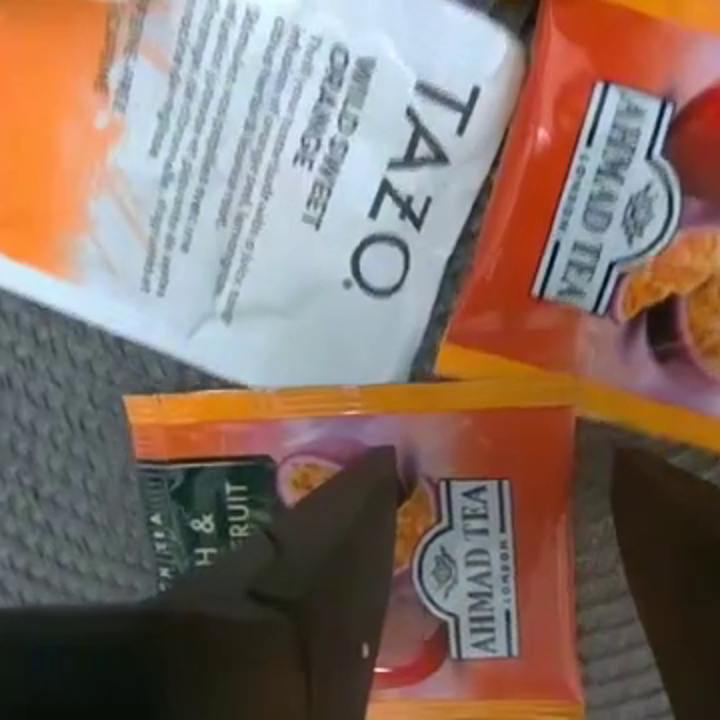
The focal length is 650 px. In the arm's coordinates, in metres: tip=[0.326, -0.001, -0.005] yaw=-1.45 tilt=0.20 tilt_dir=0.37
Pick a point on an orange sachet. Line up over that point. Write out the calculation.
Orange sachet: at (415, 551)
Spot straight below the gripper: (513, 474)
Error right in the image ≈ -0.017 m
Error up in the image ≈ -0.014 m
Image right, in the arm's axes = (cos(yaw), sin(yaw)) = (cos(-1.45), sin(-1.45)) = (0.121, -0.993)
Image up, in the arm's axes = (-sin(yaw), cos(yaw)) = (0.993, 0.121)
Move = error right · image right + error up · image up = -0.017 · (0.121, -0.993) + (-0.014) · (0.993, 0.121) = (-0.016, 0.015) m
Target = tip + move = (0.326, -0.001) + (-0.016, 0.015) = (0.310, 0.014) m
Distance to move = √((-0.016)² + 0.015²) = 0.022 m
Lined up before the move (within 0.02 m)? 0.022 ≥ 0.02, so no
